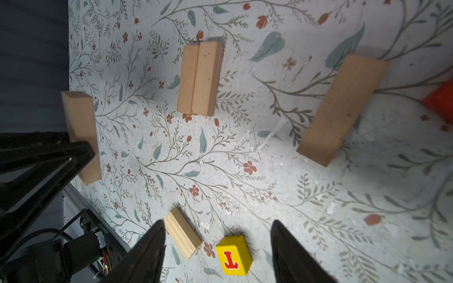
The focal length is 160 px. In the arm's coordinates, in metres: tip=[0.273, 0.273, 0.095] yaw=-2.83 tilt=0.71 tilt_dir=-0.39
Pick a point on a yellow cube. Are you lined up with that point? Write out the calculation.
Yellow cube: pixel (235, 257)
Spot straight below the gripper: (261, 187)
Error right in the image ≈ -0.023 m
Error up in the image ≈ -0.070 m
Image right, in the arm's axes = (cos(yaw), sin(yaw)) = (cos(-2.83), sin(-2.83)) = (-0.952, -0.307)
Image up, in the arm's axes = (-sin(yaw), cos(yaw)) = (0.307, -0.952)
Move = error right × image right + error up × image up = -0.023 × (-0.952, -0.307) + (-0.070) × (0.307, -0.952) = (0.000, 0.074) m
Target = tip + move = (0.273, 0.273) + (0.000, 0.074) = (0.273, 0.347) m
Length of the move = √(0.000² + 0.074²) = 0.074 m
Lined up (within 0.02 m)? 0.074 ≥ 0.02, so no
